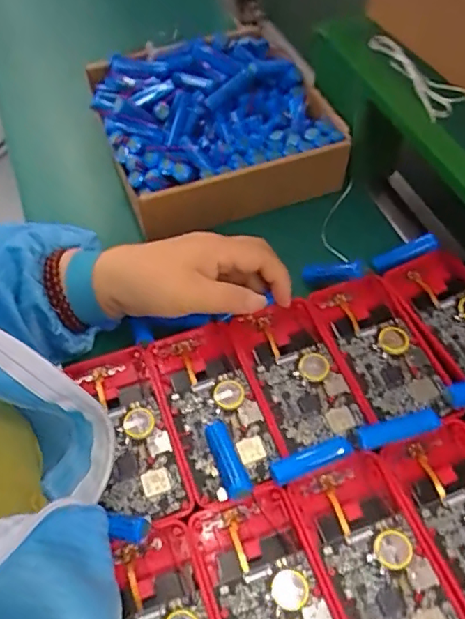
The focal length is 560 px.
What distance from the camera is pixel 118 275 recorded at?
0.383 meters

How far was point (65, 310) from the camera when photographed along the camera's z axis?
38.7 centimetres

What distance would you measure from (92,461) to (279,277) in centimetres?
17.4

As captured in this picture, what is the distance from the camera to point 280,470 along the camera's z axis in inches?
13.19

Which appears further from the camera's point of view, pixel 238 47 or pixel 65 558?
pixel 238 47

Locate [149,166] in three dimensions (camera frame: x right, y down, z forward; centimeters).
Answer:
(-6.7, -11.4, 44.8)

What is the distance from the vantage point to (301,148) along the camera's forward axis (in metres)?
0.476

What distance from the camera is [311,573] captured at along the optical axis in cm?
30.7

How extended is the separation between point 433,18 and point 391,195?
14.2 centimetres

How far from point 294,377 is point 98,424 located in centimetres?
13.7

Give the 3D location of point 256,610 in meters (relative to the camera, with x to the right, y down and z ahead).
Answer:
(0.013, 0.163, 0.300)

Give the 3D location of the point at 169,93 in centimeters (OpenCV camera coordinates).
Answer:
(-5.6, -18.9, 48.9)

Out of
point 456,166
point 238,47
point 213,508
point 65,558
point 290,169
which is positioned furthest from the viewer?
point 238,47

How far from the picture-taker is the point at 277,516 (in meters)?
0.330

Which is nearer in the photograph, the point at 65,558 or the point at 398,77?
the point at 65,558

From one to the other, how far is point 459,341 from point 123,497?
0.250 m

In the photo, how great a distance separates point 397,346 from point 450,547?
0.132 m

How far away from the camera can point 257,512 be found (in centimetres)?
33.1

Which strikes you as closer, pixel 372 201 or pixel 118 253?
pixel 118 253

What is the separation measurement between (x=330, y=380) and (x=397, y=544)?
0.354 feet

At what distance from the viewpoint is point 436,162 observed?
0.381 meters

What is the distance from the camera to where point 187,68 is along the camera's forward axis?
524 mm

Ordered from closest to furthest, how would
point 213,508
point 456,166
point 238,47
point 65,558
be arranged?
1. point 65,558
2. point 213,508
3. point 456,166
4. point 238,47
